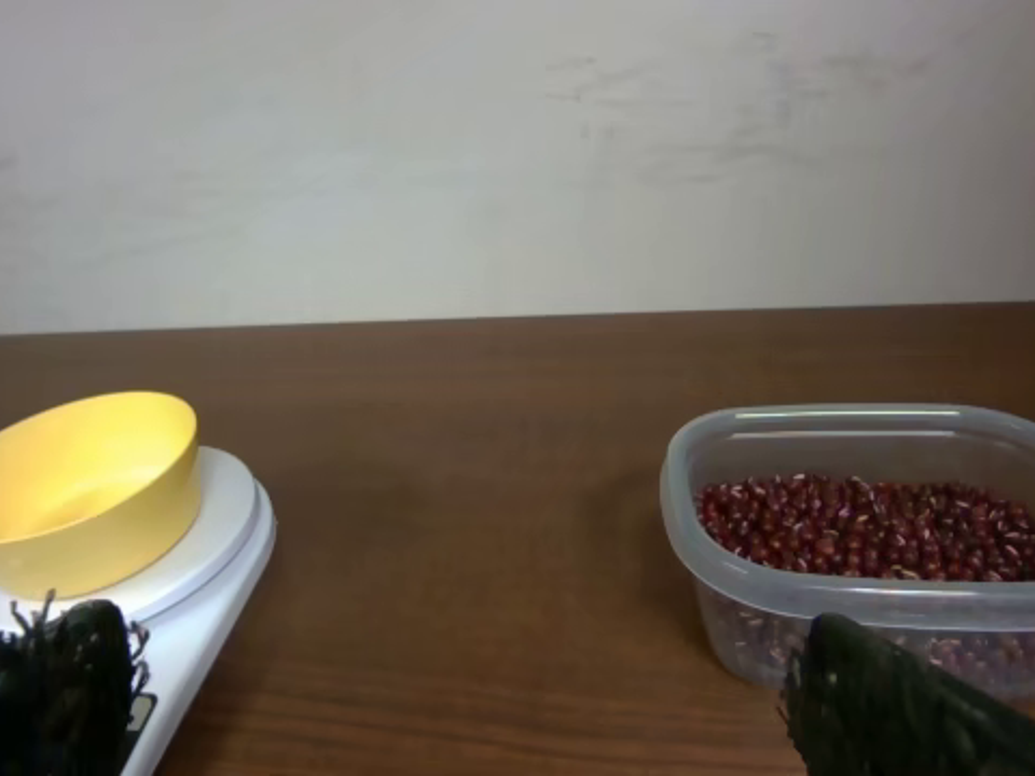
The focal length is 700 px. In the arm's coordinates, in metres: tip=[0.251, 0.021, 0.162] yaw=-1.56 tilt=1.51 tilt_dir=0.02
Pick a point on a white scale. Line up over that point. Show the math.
White scale: pixel (208, 563)
Going straight down, the gripper lands: below the picture
Offset right in the picture: about -0.141 m
Offset up in the picture: about 0.181 m
Picture right, in the arm's axes = (cos(yaw), sin(yaw)) = (cos(-1.56), sin(-1.56)) = (0.011, -1.000)
Picture up, in the arm's axes = (-sin(yaw), cos(yaw)) = (1.000, 0.011)
Move = offset right * picture right + offset up * picture up = -0.141 * (0.011, -1.000) + 0.181 * (1.000, 0.011) = (0.179, 0.143) m
Goal = tip + move = (0.251, 0.021) + (0.179, 0.143) = (0.430, 0.164) m
Distance to move = sqrt(0.179^2 + 0.143^2) = 0.229 m
Lined up already (within 0.02 m)? 0.229 >= 0.02, so no
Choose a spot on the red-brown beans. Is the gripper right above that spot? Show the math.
Red-brown beans: pixel (876, 529)
Going straight down, the gripper lands: below the picture
Offset right in the picture: about 0.151 m
Offset up in the picture: about 0.156 m
Picture right, in the arm's axes = (cos(yaw), sin(yaw)) = (cos(-1.56), sin(-1.56)) = (0.011, -1.000)
Picture up, in the arm's axes = (-sin(yaw), cos(yaw)) = (1.000, 0.011)
Move = offset right * picture right + offset up * picture up = 0.151 * (0.011, -1.000) + 0.156 * (1.000, 0.011) = (0.158, -0.149) m
Goal = tip + move = (0.251, 0.021) + (0.158, -0.149) = (0.409, -0.128) m
Distance to move = sqrt(0.158^2 + (-0.149)^2) = 0.217 m
Lined up (within 0.02 m)? 0.217 >= 0.02, so no
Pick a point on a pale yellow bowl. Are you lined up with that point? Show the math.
Pale yellow bowl: pixel (70, 490)
Going straight down, the gripper lands: below the picture
Offset right in the picture: about -0.232 m
Offset up in the picture: about 0.233 m
Picture right, in the arm's axes = (cos(yaw), sin(yaw)) = (cos(-1.56), sin(-1.56)) = (0.011, -1.000)
Picture up, in the arm's axes = (-sin(yaw), cos(yaw)) = (1.000, 0.011)
Move = offset right * picture right + offset up * picture up = -0.232 * (0.011, -1.000) + 0.233 * (1.000, 0.011) = (0.230, 0.235) m
Goal = tip + move = (0.251, 0.021) + (0.230, 0.235) = (0.481, 0.256) m
Distance to move = sqrt(0.230^2 + 0.235^2) = 0.329 m
Lined up (within 0.02 m)? 0.329 >= 0.02, so no
